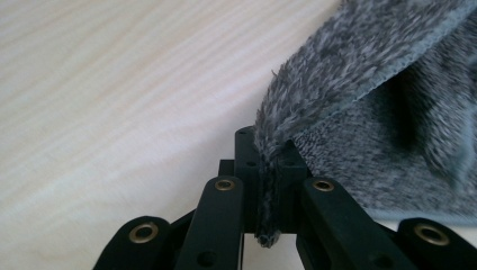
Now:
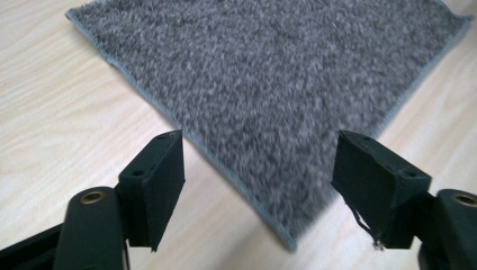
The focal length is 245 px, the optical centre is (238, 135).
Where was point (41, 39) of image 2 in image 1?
[82, 66]
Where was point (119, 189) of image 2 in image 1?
on the gripper
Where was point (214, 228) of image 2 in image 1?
out of view
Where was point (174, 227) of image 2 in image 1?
out of view
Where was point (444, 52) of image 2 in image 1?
out of view
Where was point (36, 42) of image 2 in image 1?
[77, 69]
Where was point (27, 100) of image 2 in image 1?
[68, 153]
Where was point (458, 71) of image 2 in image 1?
out of view
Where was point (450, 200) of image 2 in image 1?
on the gripper
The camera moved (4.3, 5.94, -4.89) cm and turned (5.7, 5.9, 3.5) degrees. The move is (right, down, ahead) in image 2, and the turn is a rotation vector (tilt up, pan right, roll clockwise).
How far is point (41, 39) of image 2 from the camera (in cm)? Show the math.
Match in image 1: (82, 66)
Lens distortion: small
With the camera's turn undone = (82, 66) rotated by (-5.7, -5.9, -3.5) degrees = (44, 98)
Shift in y = 98 − 39 = 59 px
Pixels from centre = 98 − 135 = -37 px
Depth = (focal length × move down − pixels from centre × move ahead) / shift = (245 × 5.94 − (-37) × (-4.89)) / 59 = (1455.3 − 180.93) / 59 = 1274.37 / 59 = 21.6 cm
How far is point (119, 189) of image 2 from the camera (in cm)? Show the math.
Match in image 1: it moves with the camera, so can't triangulate
Depth by eye ≈ 6.9 cm
